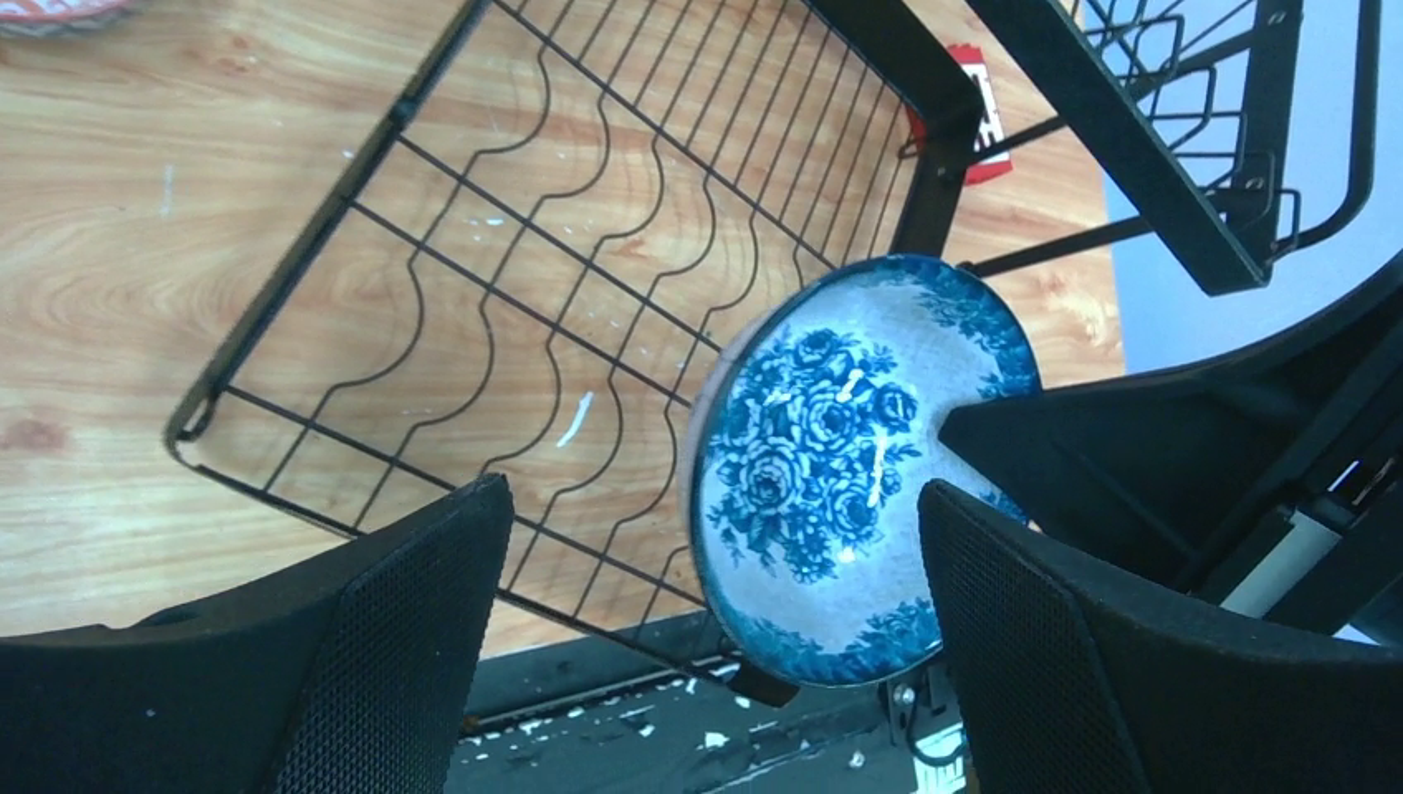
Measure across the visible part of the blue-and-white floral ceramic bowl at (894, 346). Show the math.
Real span ≈ 11.6 cm
Edge pixels: (737, 644), (976, 278)
Apparent span = √((976 − 737)² + (644 − 278)²) = 437 px
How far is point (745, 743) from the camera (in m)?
0.408
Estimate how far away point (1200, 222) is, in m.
0.234
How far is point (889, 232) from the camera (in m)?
0.505
